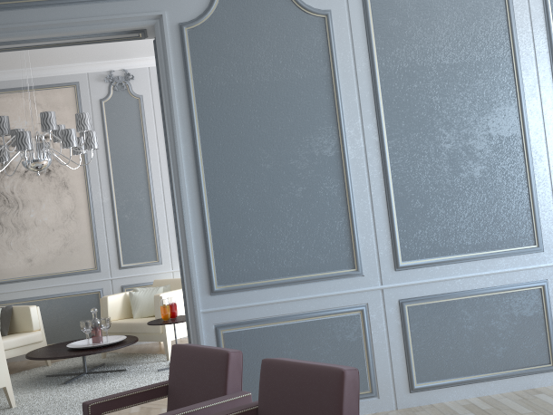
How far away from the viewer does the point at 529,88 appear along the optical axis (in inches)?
176

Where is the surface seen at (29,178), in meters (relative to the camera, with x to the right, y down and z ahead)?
(-2.35, -0.27, 7.66)

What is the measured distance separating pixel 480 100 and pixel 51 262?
4.74 metres

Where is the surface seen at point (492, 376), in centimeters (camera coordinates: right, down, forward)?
(118, 92, 440)

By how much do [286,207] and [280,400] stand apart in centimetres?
166

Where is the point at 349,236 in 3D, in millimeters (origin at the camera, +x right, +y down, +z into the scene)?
(392, 153, 4324)

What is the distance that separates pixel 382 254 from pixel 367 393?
0.75 meters

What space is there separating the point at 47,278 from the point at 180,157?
3.96 m

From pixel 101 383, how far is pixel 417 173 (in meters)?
3.01

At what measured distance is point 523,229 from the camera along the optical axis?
4.45 metres

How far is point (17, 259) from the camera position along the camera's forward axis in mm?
7631

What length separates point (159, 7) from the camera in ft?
13.8

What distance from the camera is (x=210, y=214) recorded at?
13.9 feet

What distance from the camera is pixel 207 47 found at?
4245mm

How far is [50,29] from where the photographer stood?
164 inches

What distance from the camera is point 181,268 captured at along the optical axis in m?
4.29

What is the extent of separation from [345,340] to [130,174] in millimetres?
4031

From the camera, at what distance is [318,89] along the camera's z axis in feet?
14.2

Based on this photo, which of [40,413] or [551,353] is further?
[40,413]

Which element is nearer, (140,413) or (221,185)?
(221,185)
